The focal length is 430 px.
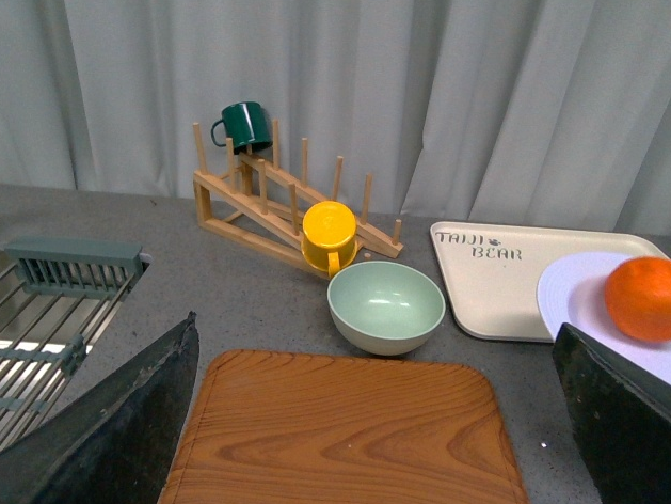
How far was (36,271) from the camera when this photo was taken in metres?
0.647

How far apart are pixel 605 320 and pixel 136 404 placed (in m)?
0.413

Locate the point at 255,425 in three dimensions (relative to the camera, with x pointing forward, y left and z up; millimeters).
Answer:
(392, 74, -161)

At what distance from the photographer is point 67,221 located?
0.697 m

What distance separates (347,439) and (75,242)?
0.507 meters

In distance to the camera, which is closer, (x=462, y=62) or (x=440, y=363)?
(x=440, y=363)

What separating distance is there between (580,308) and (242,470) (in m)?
0.332

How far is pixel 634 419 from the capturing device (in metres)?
0.075

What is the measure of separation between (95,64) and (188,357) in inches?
28.53

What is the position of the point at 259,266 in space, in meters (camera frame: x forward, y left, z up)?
(0.623, 0.111, -0.021)

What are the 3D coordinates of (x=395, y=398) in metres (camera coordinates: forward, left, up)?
(0.428, -0.060, -0.148)

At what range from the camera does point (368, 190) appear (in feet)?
2.114

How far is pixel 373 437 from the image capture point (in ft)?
1.282

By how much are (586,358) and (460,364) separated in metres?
0.412

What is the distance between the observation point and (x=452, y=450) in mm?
385

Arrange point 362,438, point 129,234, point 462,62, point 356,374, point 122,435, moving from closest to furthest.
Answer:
point 122,435 < point 362,438 < point 356,374 < point 462,62 < point 129,234

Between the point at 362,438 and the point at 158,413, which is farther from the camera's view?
the point at 362,438

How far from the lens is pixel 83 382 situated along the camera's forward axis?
1.425 ft

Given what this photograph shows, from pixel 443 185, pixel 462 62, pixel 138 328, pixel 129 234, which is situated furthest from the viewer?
pixel 443 185

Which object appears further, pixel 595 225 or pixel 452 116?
pixel 595 225

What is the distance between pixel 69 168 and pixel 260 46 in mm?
423

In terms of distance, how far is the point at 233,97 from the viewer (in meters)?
0.693

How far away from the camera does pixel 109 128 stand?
712 mm
